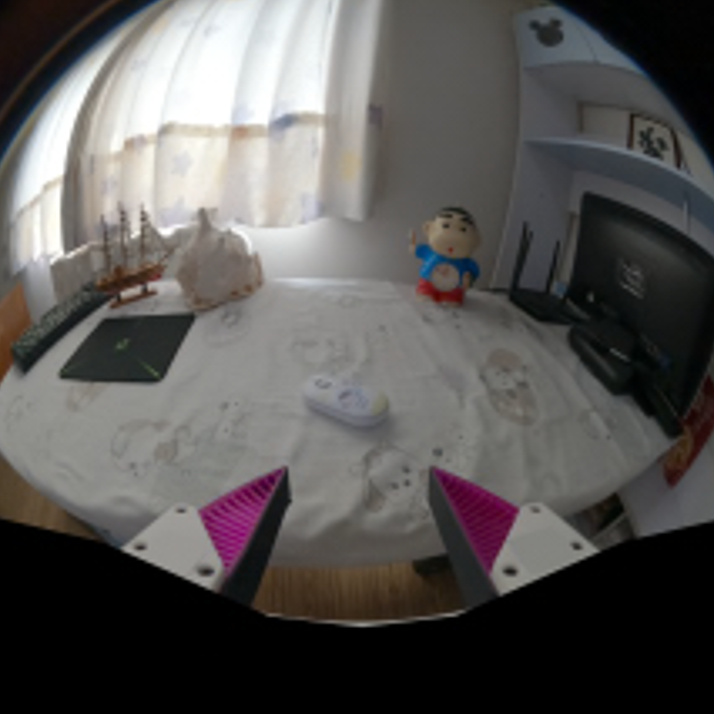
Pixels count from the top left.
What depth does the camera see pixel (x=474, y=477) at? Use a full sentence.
As far as I can tell, pixel (x=474, y=477) is 27.2 centimetres from the camera.
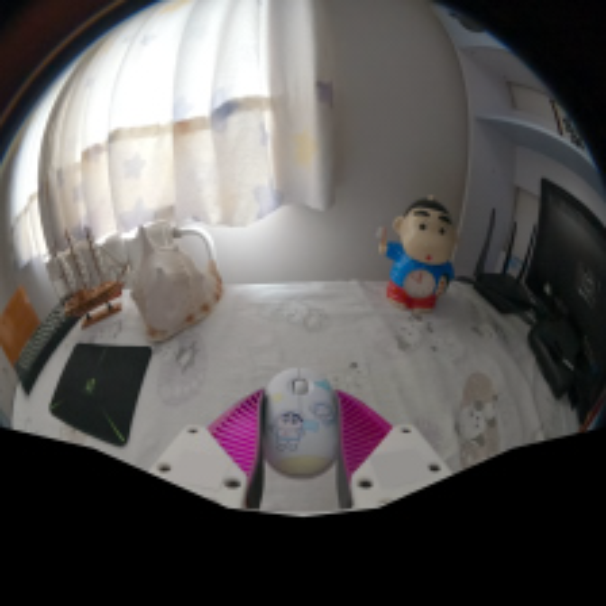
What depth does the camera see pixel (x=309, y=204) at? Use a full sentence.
As far as I can tell, pixel (x=309, y=204) is 60.6 centimetres from the camera.
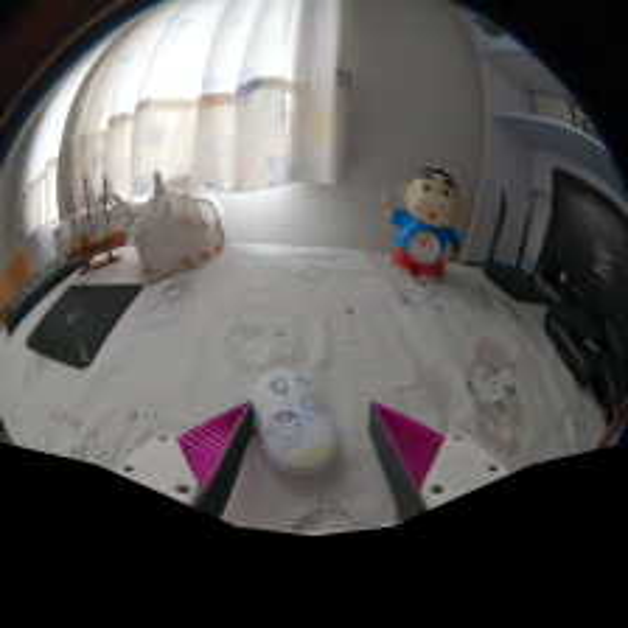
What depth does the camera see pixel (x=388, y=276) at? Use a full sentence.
As far as I can tell, pixel (x=388, y=276) is 44.6 centimetres from the camera.
